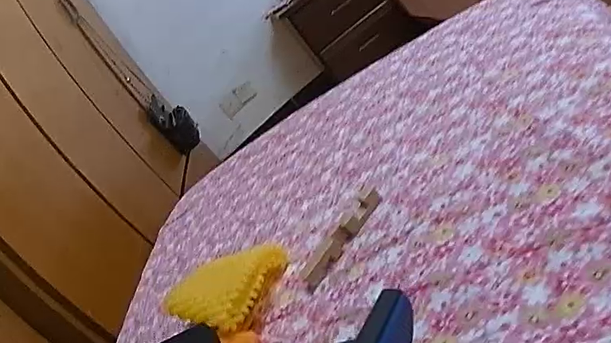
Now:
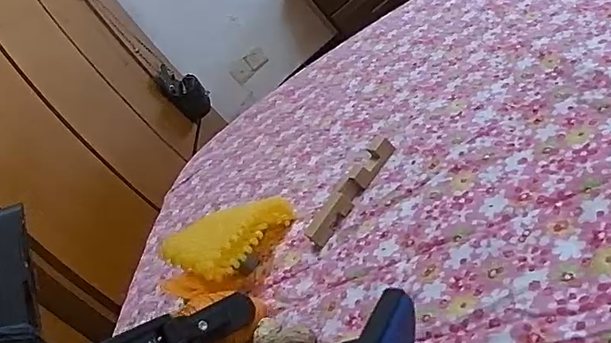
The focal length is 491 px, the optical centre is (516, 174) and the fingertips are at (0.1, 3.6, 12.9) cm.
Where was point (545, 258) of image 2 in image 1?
[515, 302]
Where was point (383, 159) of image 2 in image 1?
[371, 208]
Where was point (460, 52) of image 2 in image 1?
[442, 107]
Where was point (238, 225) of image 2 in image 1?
[241, 274]
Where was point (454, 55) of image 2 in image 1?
[437, 109]
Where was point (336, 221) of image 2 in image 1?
[328, 264]
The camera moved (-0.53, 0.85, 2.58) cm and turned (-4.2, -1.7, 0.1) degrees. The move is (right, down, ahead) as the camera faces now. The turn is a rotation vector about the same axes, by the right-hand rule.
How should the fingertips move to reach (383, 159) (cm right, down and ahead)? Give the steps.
In image 1: (371, 208)
Lens distortion: too large to triangulate
Estimated depth ≈ 28.9 cm
Right of the camera ≈ -8.0 cm
Down from the camera ≈ -0.9 cm
From the fingertips = (right, down, depth) - fingertips = (-8.0, -0.9, 28.9) - (0.1, 3.6, 12.9) = (-8.1, -4.5, 16.0) cm
Between the fingers? no
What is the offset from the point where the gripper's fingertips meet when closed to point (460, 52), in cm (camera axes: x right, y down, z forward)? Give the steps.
In image 1: (442, 107)
Lens distortion: too large to triangulate
Estimated depth ≈ 33.5 cm
Right of the camera ≈ -4.0 cm
Down from the camera ≈ -8.6 cm
From the fingertips = (right, down, depth) - fingertips = (-4.0, -8.6, 33.5) - (0.1, 3.6, 12.9) = (-4.1, -12.2, 20.6) cm
Between the fingers? no
